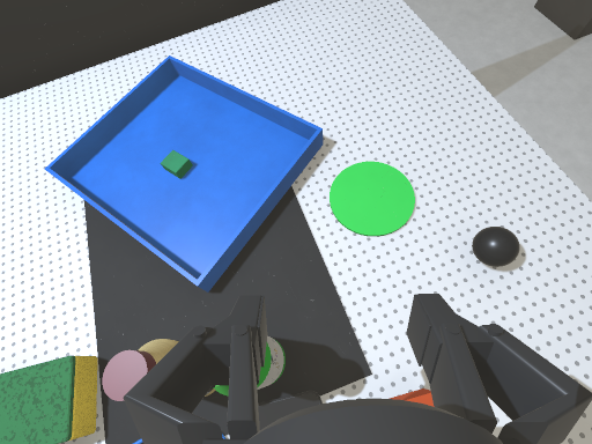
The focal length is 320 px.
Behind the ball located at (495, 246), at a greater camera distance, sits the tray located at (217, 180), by 10.4 centimetres.
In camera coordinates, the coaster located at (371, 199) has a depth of 39.1 centimetres.
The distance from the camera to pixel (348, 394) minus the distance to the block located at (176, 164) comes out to -10.7 centimetres.
